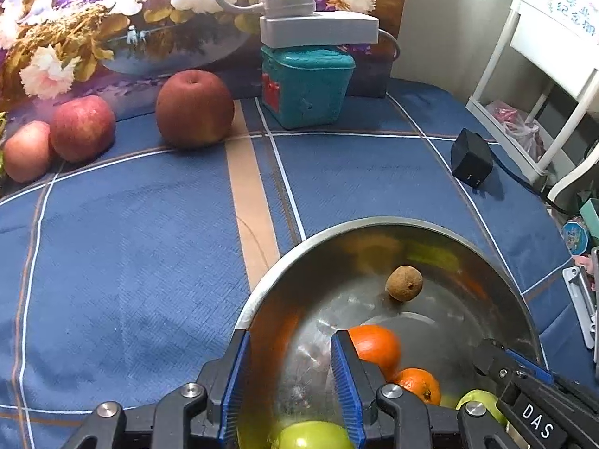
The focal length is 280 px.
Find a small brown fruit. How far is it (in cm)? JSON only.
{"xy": [404, 283], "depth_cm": 18.0}
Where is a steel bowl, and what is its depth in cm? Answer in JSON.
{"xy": [325, 286], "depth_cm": 18.7}
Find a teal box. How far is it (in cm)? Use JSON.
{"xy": [304, 80], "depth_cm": 22.8}
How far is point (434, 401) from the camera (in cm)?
13.6
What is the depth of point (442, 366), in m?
0.175
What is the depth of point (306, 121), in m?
0.272
